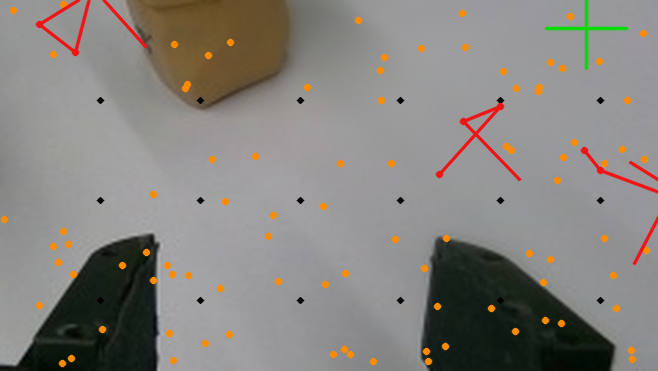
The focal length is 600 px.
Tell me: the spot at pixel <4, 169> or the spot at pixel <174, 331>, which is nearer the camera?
the spot at pixel <174, 331>
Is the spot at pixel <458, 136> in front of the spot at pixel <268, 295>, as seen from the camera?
no
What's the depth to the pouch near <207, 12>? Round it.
25 cm
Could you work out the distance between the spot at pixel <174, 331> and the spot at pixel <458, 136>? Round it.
14 cm
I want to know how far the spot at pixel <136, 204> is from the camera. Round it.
26 cm
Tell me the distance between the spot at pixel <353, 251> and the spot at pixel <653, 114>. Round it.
13 cm
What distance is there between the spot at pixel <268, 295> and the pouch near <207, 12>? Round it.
12 cm
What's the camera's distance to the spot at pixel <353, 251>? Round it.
23 cm
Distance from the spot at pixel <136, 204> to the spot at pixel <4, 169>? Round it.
8 cm
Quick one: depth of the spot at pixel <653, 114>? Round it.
26 cm
